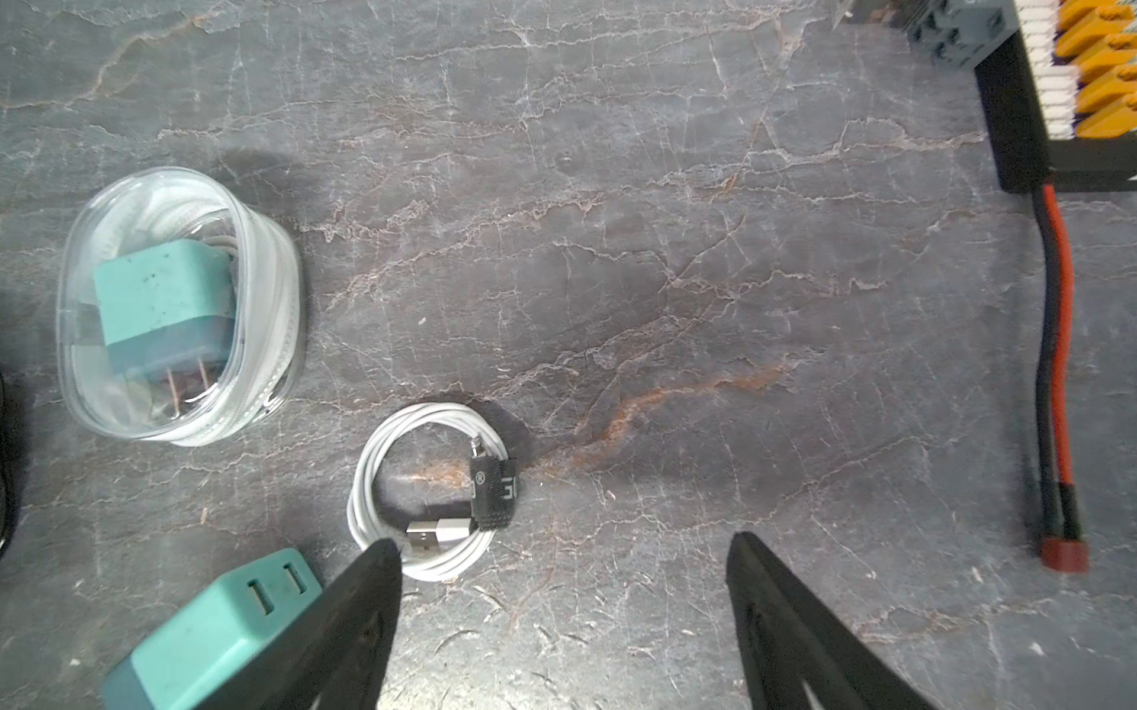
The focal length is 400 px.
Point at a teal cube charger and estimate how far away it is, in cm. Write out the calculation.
Position in the image: (163, 289)
Opposite edges: (157, 245), (179, 370)
Size in pixels = √((179 − 157)² + (370 − 245)²) = 127 px
Actual size ≈ 4.9 cm
Distance from the camera = focal length × actual size / size in pixels = 400 × 4.9 / 127 = 15.4 cm
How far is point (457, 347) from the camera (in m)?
0.18
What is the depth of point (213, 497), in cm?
17.5
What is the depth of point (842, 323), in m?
0.18
